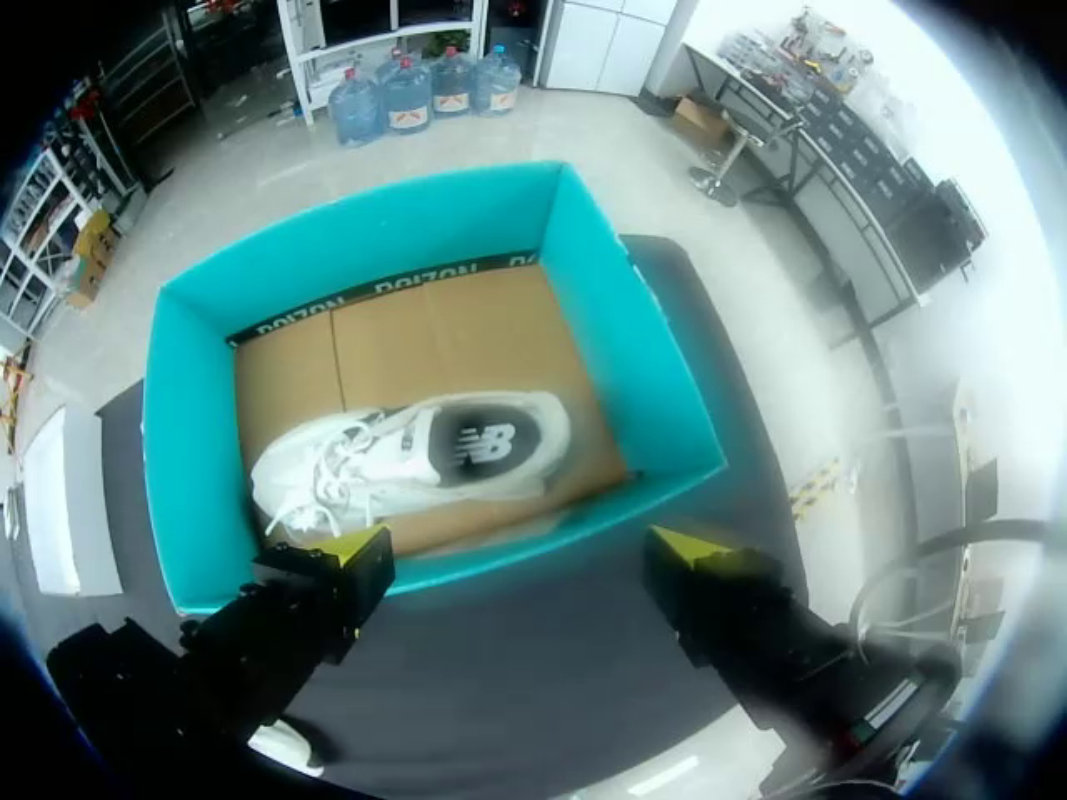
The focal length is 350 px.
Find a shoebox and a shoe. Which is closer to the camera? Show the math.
Shoebox: at (479, 279), depth: about 38.4 cm
Shoe: at (345, 470), depth: about 23.4 cm
Comparison: 23.4 < 38.4
Answer: shoe
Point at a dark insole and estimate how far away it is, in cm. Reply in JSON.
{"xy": [479, 442], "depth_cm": 29.2}
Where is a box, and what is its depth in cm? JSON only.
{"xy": [339, 250], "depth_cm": 27.5}
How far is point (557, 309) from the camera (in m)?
0.39
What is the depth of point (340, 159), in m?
1.42
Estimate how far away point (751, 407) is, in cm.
39.6
